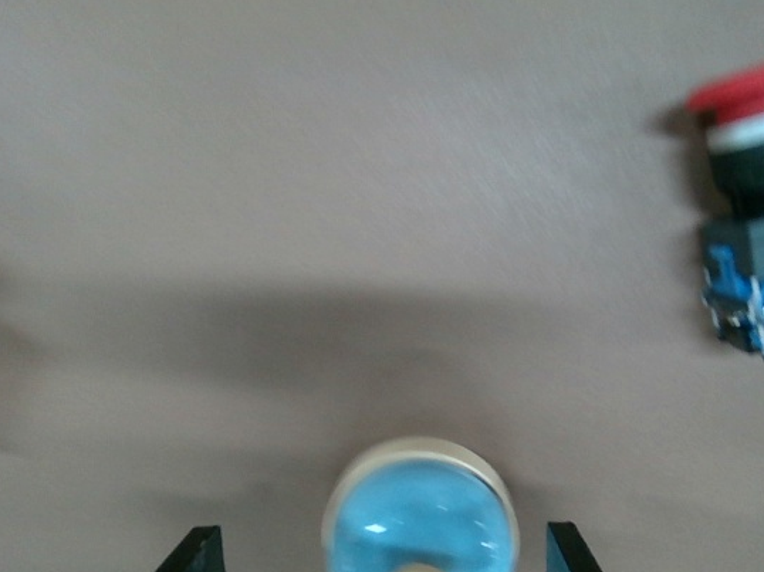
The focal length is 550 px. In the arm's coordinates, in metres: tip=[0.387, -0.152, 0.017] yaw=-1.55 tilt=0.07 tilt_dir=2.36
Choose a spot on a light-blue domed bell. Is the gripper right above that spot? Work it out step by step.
Light-blue domed bell: at (418, 559)
Going straight down, the gripper lands at: (384, 534)
Gap right in the picture ~ 0.010 m
Gap up in the picture ~ -0.004 m
Picture right, in the arm's axes = (cos(yaw), sin(yaw)) = (cos(-1.55), sin(-1.55)) = (0.021, -1.000)
Picture up, in the arm's axes = (-sin(yaw), cos(yaw)) = (1.000, 0.021)
Move = gap right * picture right + gap up * picture up = 0.010 * (0.021, -1.000) + (-0.004) * (1.000, 0.021) = (-0.004, -0.010) m
New position = tip + move = (0.387, -0.152) + (-0.004, -0.010) = (0.383, -0.162) m
Distance to move = sqrt((-0.004)**2 + (-0.010)**2) = 0.011 m
Lined up (within 0.02 m)? 0.011 < 0.02, so yes
